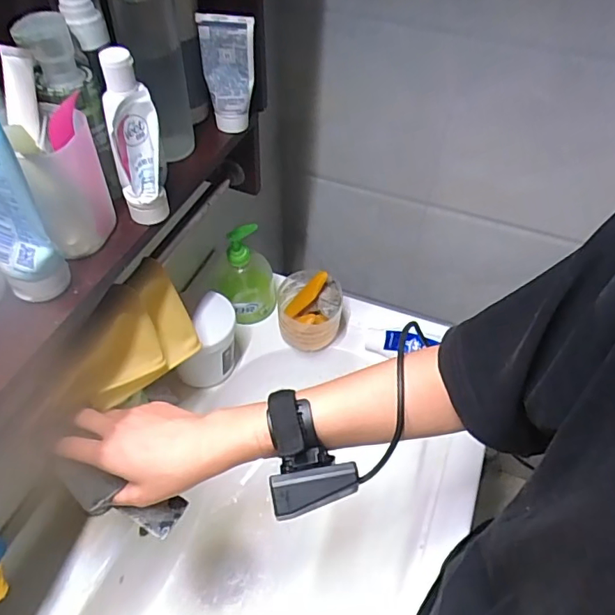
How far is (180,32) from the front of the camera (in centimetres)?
46.5

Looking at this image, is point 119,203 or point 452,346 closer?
point 452,346

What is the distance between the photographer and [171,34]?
1.440ft

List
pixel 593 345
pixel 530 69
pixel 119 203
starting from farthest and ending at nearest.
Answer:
pixel 530 69 > pixel 119 203 > pixel 593 345

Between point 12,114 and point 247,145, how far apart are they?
0.271 metres

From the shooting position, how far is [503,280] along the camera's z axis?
1008 millimetres

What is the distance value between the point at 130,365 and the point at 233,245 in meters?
0.233

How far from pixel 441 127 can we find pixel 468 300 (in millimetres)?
381

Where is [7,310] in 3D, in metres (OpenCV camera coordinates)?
(-0.222, 0.002, 0.381)

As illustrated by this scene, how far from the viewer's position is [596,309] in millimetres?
267

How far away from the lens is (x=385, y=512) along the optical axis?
2.120 ft

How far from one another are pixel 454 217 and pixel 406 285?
0.671ft

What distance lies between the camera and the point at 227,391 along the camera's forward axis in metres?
0.722

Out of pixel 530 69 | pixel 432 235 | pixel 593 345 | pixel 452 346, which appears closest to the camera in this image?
pixel 593 345

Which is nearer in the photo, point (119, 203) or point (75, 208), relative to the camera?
point (75, 208)

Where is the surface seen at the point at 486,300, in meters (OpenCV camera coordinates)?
(0.369, -0.014, 1.065)

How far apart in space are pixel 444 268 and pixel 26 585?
0.862 metres

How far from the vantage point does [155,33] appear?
42.8 centimetres

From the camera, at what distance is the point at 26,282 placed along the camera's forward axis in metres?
0.374

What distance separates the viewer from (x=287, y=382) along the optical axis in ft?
2.476

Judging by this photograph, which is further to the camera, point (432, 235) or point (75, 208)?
point (432, 235)

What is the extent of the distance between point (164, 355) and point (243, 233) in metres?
0.209

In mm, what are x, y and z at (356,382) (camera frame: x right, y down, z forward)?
(40, 61, 417)
